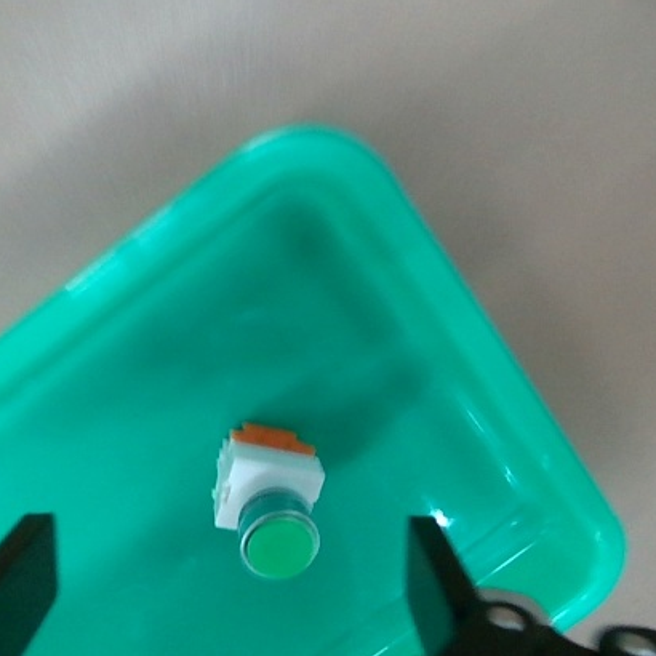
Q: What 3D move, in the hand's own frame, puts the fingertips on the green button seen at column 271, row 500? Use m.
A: Right: 0.010 m, then down: 0.022 m, then forward: 0.073 m.
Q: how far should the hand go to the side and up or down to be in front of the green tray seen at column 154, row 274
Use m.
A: Left: 0.036 m, then up: 0.064 m.
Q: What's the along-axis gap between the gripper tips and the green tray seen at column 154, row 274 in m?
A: Approximately 0.084 m.
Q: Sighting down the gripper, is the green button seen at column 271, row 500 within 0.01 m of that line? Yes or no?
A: No.
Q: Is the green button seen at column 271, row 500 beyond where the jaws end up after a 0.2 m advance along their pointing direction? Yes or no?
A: No.
